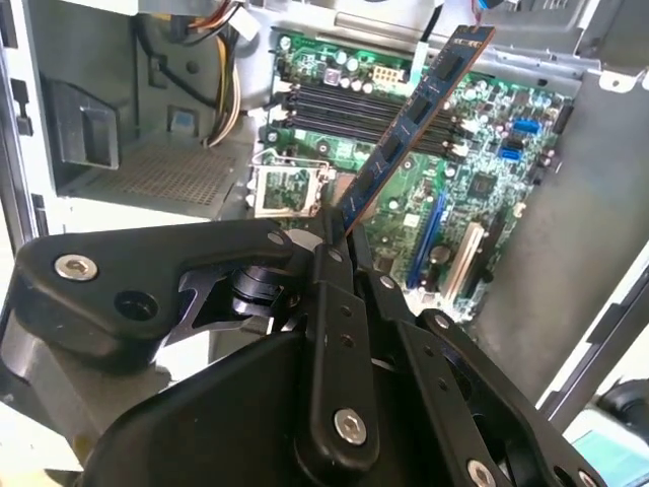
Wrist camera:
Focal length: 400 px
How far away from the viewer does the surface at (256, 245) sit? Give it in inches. 4.2 inches
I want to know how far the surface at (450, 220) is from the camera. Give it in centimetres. 37.5 centimetres
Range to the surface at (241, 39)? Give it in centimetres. 30.8 centimetres
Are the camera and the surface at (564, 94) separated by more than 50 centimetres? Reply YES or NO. NO
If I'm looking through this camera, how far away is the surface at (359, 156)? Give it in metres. 0.340 metres
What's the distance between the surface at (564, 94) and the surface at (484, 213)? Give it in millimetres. 115 millimetres
